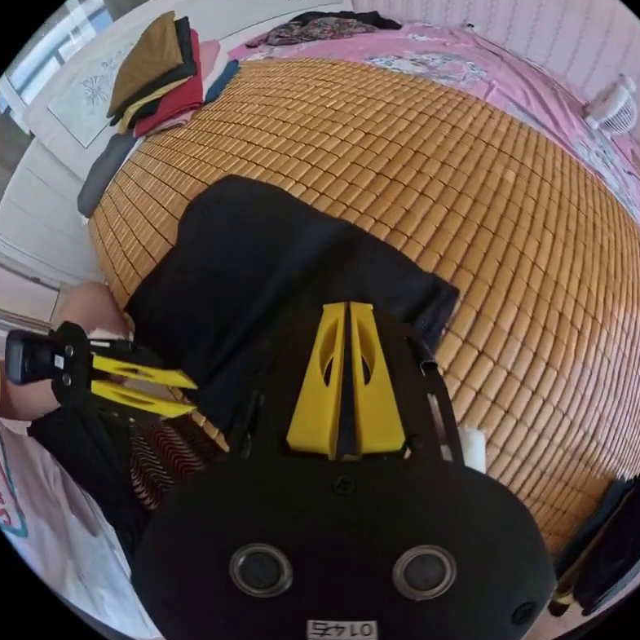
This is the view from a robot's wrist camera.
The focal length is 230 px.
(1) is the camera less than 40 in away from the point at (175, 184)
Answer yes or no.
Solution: yes
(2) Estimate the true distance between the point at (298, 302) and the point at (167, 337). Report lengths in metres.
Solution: About 0.223 m.
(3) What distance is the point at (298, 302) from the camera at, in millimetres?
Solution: Approximately 284 mm.
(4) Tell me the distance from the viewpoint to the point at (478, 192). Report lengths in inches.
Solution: Its depth is about 10.9 in.
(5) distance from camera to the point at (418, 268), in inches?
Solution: Around 10.2 in.
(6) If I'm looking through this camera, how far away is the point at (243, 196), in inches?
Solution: The point at (243, 196) sits about 13.3 in away.
